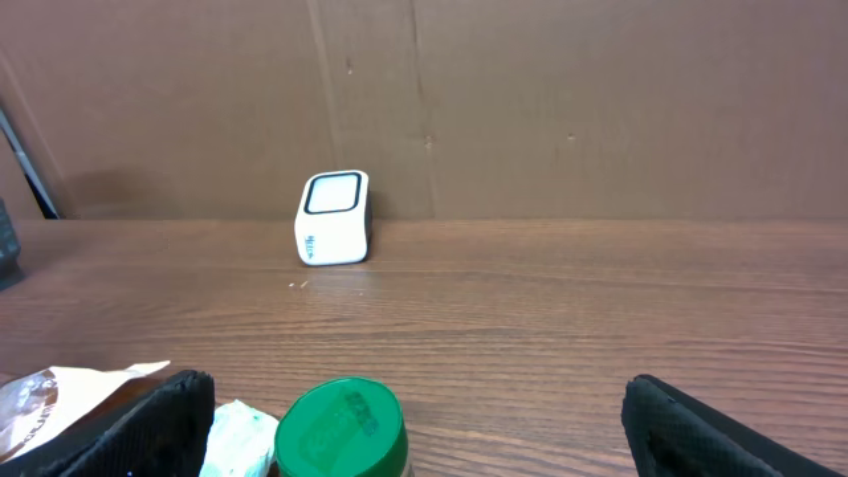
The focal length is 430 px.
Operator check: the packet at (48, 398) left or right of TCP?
left
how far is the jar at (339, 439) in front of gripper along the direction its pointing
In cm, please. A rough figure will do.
8cm
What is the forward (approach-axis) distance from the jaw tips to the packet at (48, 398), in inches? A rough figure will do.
7in
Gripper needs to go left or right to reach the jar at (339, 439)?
left
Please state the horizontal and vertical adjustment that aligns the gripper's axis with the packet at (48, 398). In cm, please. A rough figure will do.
left 28cm; down 17cm
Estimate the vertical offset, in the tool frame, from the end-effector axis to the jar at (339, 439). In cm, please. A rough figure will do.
down 11cm
